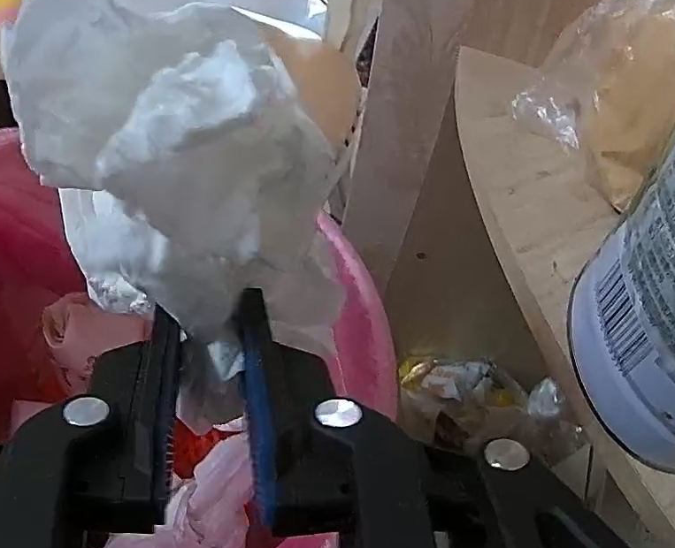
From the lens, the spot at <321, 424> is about eight centimetres away.
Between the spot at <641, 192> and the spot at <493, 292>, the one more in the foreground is the spot at <641, 192>.
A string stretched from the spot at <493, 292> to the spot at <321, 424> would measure thirty-seven centimetres.
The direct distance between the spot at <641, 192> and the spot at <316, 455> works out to thirteen centimetres.
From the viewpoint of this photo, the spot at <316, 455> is eight centimetres away.
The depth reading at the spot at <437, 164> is thirty-seven centimetres.
